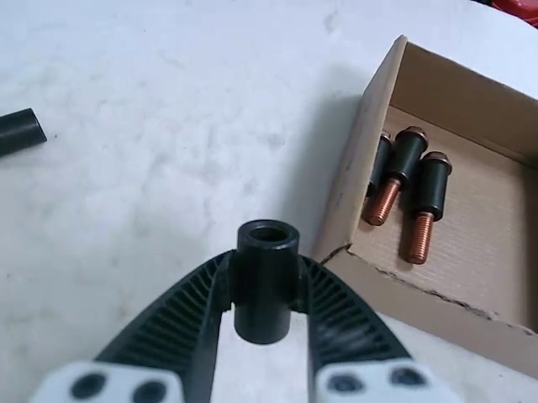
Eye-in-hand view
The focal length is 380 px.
What gripper opening do I need for the sleeve? 2.2 cm
For my depth test, please say which of the cardboard box and the sleeve is the farther object. the cardboard box
How long is the sleeve? 4.2 cm
